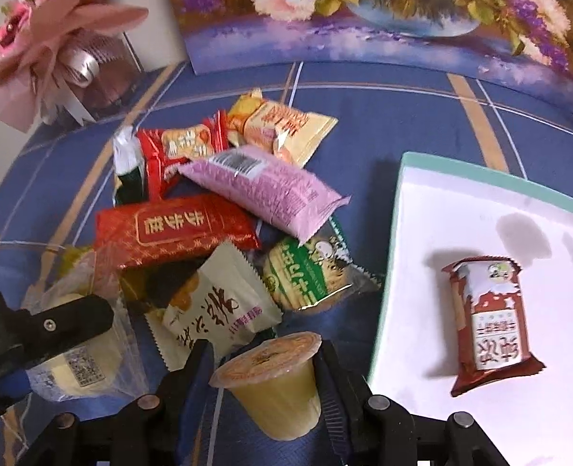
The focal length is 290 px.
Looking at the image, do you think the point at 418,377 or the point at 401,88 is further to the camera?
the point at 401,88

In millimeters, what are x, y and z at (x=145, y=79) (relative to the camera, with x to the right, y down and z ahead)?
(-244, -288, 435)

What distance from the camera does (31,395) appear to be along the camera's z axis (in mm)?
163

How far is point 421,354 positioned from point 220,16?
0.429m

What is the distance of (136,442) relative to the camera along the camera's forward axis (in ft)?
0.165

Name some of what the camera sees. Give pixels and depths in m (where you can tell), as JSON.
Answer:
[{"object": "pink packet", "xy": [269, 191], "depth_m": 0.178}, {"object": "cream packet", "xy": [217, 310], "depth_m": 0.158}, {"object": "white tray", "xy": [493, 220], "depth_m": 0.186}, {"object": "pink bouquet", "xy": [50, 29]}, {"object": "yellow jelly cup", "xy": [274, 387], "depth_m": 0.091}, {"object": "brown-red packet", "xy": [488, 320], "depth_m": 0.129}]

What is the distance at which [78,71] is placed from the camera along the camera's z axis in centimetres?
25.8

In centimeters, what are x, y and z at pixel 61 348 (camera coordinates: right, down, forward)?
(-9.0, 4.4, 8.5)

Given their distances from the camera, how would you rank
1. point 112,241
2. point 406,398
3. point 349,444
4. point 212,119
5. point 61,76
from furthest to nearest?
point 61,76 > point 212,119 > point 112,241 > point 406,398 > point 349,444

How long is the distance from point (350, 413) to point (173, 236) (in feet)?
0.510

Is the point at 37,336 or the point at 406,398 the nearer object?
the point at 37,336

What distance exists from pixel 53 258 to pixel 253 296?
0.828 ft

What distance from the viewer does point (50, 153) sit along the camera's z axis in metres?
0.386

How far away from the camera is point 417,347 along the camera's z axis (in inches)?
5.99

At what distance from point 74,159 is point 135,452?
43.9 cm

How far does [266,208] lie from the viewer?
181 mm

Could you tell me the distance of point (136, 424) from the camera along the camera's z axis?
0.185 ft

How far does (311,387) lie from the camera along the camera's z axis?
0.324 ft
